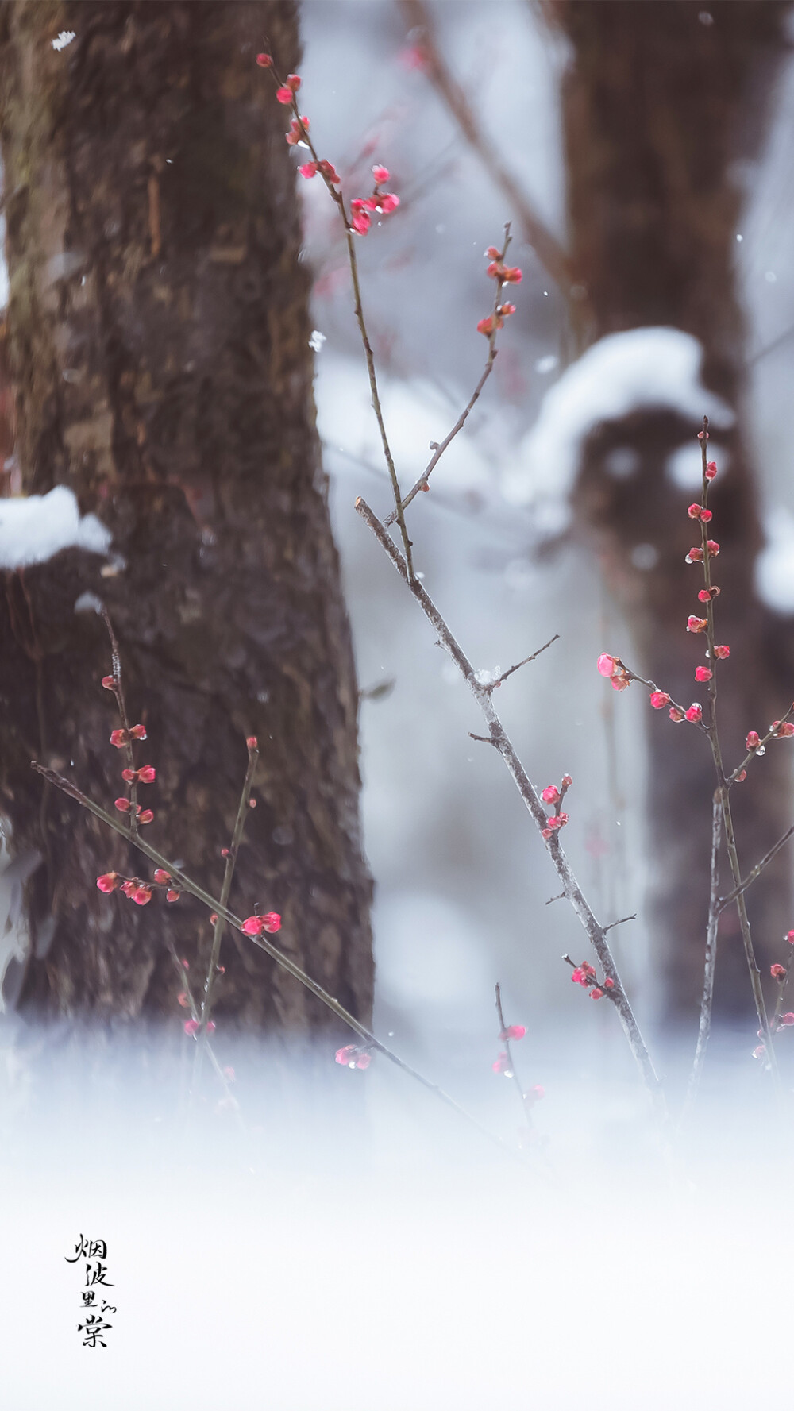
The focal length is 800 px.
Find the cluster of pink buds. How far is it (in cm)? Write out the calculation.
Position in the image: (502, 278)
Edges: (488, 337), (499, 250)
Span in the image = sqrt((499 - 488)^2 + (337 - 250)^2) = 88 px
True span: about 4.4 cm
Depth = focal length * true span / span in the image = 800 * 4.4 / 88 = 40.0 cm
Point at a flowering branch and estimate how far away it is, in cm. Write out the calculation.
Position in the image: (717, 755)
Edges: (705, 417), (773, 1077)
Span in the image = sqrt((773 - 705)^2 + (1077 - 417)^2) = 663 px
True span: about 33.0 cm
Depth = focal length * true span / span in the image = 800 * 33.0 / 663 = 39.8 cm
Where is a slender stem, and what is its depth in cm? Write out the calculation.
Position in the image: (721, 778)
Edges: (704, 417), (777, 1082)
Span in the image = sqrt((777 - 704)^2 + (1082 - 417)^2) = 669 px
True span: about 34.1 cm
Depth = focal length * true span / span in the image = 800 * 34.1 / 669 = 40.8 cm
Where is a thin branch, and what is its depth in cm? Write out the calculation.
Position in the image: (529, 803)
Edges: (360, 499), (664, 1112)
Span in the image = sqrt((664 - 360)^2 + (1112 - 499)^2) = 684 px
True span: about 32.4 cm
Depth = focal length * true span / span in the image = 800 * 32.4 / 684 = 37.9 cm
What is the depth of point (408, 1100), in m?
0.524
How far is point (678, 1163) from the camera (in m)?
0.440
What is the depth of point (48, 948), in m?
0.514
